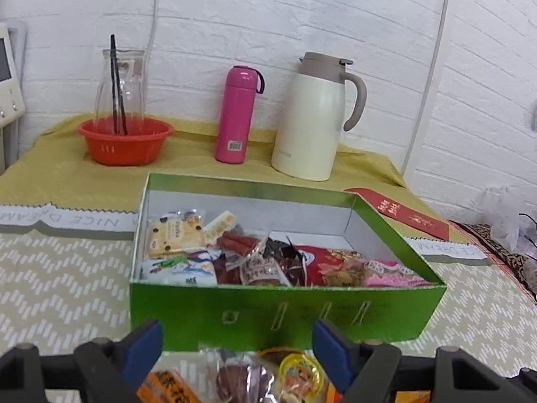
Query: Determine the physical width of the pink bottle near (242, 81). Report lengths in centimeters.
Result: 6.2 centimeters.
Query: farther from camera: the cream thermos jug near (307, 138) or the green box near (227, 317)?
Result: The cream thermos jug.
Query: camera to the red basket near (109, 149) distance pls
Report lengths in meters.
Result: 0.557 meters.
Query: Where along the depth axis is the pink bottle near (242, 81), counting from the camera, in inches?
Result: 24.8 inches.
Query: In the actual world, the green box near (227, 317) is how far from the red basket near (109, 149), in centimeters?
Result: 43.2 centimeters.
